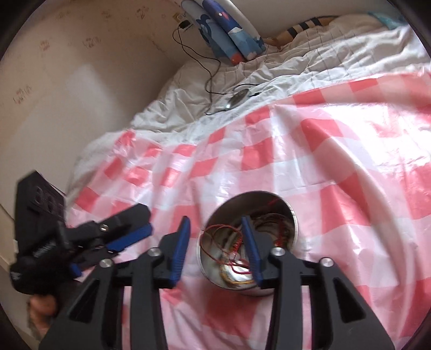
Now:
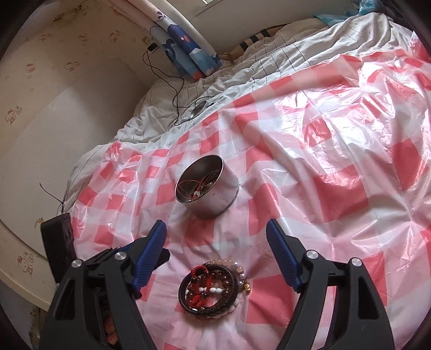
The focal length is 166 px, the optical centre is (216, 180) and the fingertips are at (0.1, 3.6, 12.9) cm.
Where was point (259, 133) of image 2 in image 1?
[351, 166]
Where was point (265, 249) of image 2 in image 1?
out of view
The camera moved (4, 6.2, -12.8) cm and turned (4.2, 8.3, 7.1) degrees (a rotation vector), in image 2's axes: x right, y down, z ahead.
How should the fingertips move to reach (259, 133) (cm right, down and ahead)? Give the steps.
Match in image 1: (351, 166)
Lens distortion: too large to triangulate
Depth by eye ~ 27.3 cm
Right of the camera ~ 7.4 cm
Down from the camera ~ -8.2 cm
From the fingertips = (right, down, depth) - fingertips = (7.4, -8.2, 27.3) - (0.1, 3.6, 12.9) = (7.3, -11.8, 14.4) cm
If I closed now, would that point be between the fingertips? no
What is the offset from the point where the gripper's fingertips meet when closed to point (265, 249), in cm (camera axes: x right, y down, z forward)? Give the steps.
Match in image 1: out of view, so can't triangulate
Depth by eye ~ 16.0 cm
Right of the camera ~ 5.2 cm
Down from the camera ~ 7.3 cm
From the fingertips = (right, down, depth) - fingertips = (5.2, 7.3, 16.0) - (0.1, 3.6, 12.9) = (5.1, 3.7, 3.1) cm
If I closed now, would that point be between the fingertips? no
